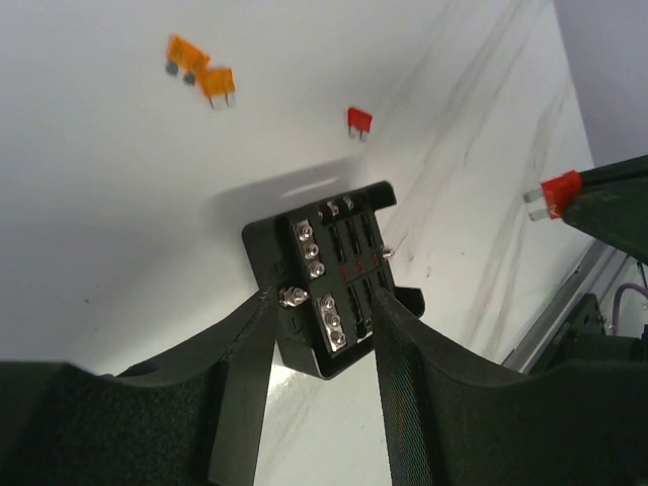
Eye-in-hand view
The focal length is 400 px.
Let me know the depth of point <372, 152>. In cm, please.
Around 27.4 centimeters.
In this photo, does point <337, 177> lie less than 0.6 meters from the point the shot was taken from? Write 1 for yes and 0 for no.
1
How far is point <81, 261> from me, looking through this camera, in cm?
16.3 centimeters.
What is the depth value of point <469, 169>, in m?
Depth: 0.346 meters.
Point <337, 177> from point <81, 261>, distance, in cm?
I'd say 15.0 centimeters.
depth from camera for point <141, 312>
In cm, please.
That's 17.6 centimeters.
